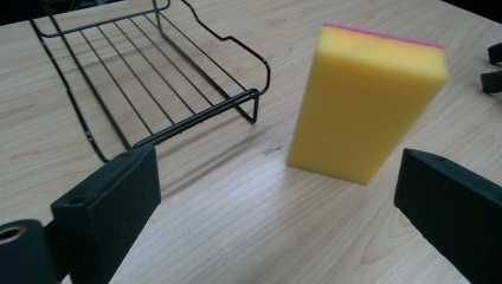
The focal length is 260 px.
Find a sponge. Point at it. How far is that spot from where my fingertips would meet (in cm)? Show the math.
Where the fingertips would meet: at (273, 159), depth: about 11.4 cm
Sponge: at (379, 76), depth: about 13.8 cm
Forward = object depth - fingertip depth = 13.8 - 11.4 = 2.4 cm
Right of the fingertips: about 5.9 cm
Down from the fingertips: about -4.3 cm
Total distance = sqrt(forward^2 + right^2 + down^2) = sqrt(2.4^2 + 5.9^2 + (-4.3)^2) = 7.7 cm
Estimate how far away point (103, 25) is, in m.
0.340
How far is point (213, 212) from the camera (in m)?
0.190
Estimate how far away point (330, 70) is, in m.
0.142
